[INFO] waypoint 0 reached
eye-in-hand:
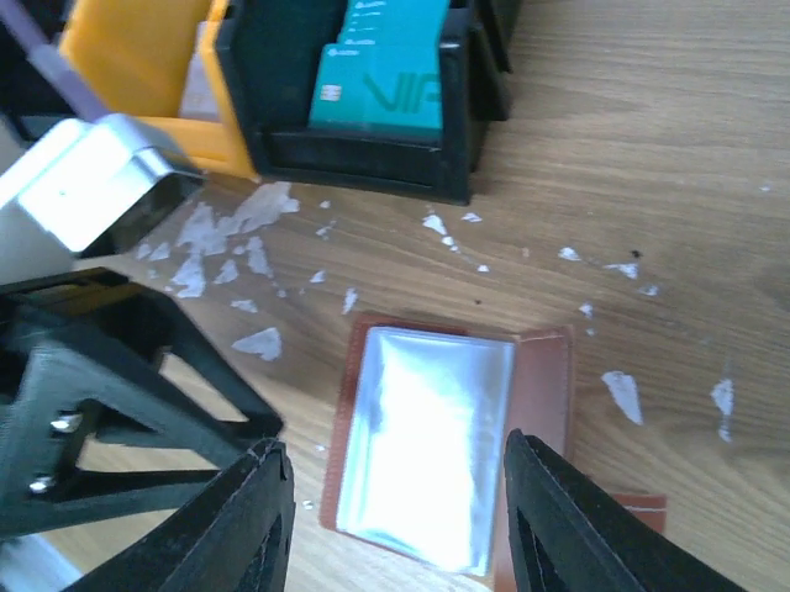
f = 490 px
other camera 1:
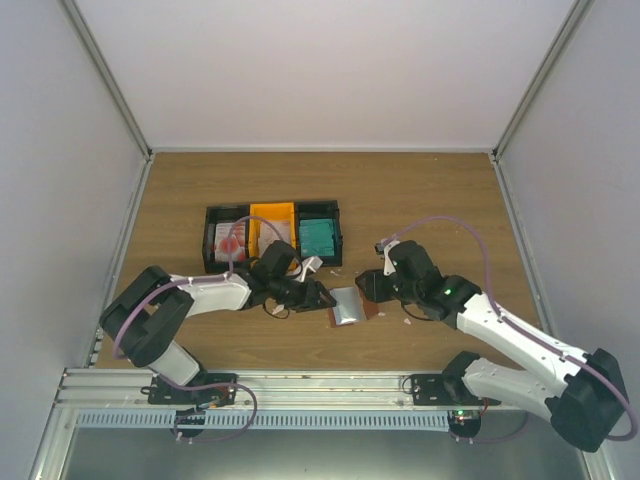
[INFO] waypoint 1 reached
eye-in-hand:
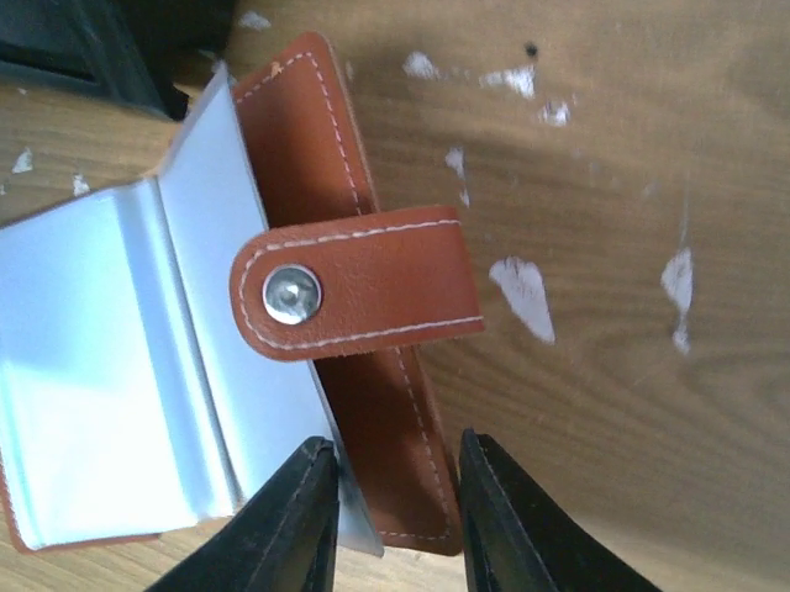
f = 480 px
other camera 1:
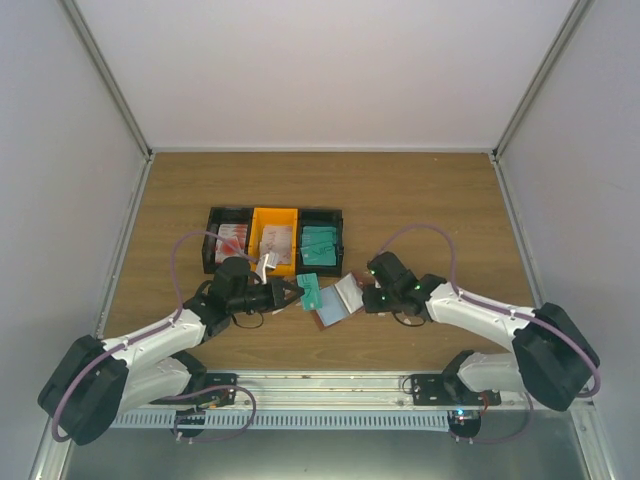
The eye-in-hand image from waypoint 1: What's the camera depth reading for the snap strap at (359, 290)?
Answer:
7.1 centimeters
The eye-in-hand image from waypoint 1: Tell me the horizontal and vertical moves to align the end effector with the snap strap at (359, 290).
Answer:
Left: 0.6 centimeters, up: 4.1 centimeters
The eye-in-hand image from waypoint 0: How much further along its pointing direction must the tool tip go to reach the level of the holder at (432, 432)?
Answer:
9.2 centimeters
